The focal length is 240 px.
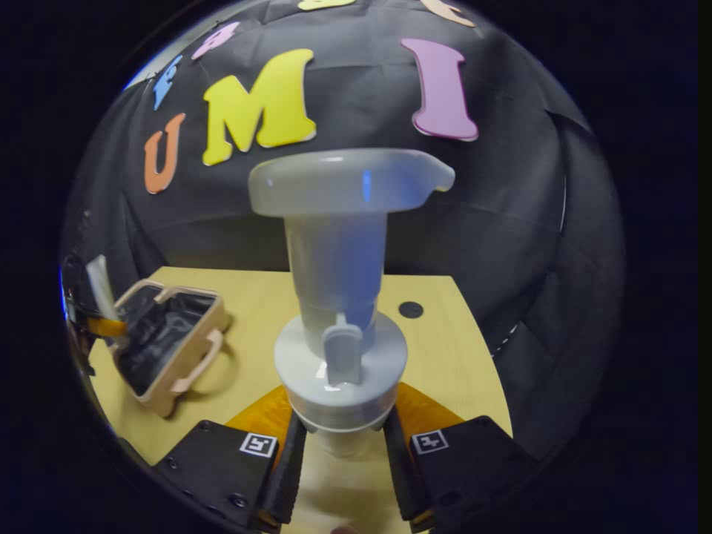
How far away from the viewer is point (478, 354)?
388mm

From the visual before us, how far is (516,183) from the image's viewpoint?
530 mm

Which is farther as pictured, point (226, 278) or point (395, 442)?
point (226, 278)

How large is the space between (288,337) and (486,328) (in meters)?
0.900

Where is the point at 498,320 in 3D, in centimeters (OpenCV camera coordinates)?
(52.8, 20.6, 76.6)

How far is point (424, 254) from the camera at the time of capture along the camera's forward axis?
2.155ft

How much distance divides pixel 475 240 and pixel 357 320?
2.147 ft

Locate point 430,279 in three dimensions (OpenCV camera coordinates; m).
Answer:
(0.201, 0.034, 0.636)

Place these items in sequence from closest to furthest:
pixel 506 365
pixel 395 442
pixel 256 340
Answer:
pixel 395 442, pixel 256 340, pixel 506 365

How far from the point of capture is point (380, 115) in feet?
1.533

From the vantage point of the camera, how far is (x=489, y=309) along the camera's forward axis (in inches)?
29.19

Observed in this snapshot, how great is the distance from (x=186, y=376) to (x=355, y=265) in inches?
17.00

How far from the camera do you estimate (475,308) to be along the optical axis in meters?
0.742

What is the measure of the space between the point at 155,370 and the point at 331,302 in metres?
0.490

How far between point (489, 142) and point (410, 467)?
27.53 inches

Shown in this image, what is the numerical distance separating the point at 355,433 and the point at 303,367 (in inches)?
1.95

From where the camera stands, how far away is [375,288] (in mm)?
67

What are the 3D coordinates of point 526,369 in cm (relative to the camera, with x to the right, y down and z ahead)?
(62.7, 38.9, 63.8)

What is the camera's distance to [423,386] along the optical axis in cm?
33.3

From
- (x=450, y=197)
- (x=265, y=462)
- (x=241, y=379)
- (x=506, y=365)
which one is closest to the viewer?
(x=265, y=462)

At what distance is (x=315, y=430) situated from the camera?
86 mm

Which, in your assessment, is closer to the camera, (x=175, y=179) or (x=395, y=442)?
(x=395, y=442)

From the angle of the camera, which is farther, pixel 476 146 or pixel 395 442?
pixel 476 146
